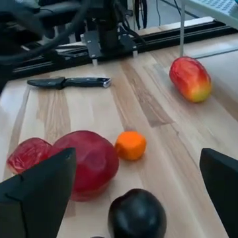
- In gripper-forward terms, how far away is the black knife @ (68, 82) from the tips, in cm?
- Something like 38.2 cm.
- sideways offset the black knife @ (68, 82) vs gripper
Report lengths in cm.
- Around 12.3 cm left.
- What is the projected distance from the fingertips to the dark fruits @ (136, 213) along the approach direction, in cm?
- The dark fruits @ (136, 213) is 6.0 cm ahead.
